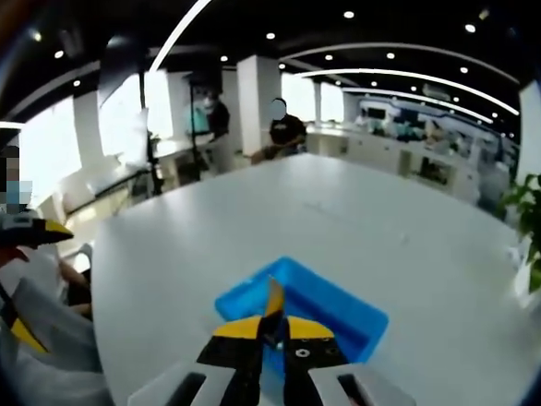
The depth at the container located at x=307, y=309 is 24 cm.
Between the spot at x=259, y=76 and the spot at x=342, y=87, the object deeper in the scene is the spot at x=342, y=87.
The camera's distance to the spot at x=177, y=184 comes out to 259 cm.
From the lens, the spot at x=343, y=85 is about 507 cm away.
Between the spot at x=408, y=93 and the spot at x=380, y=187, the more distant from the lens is the spot at x=408, y=93.
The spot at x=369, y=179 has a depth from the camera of 74 cm.
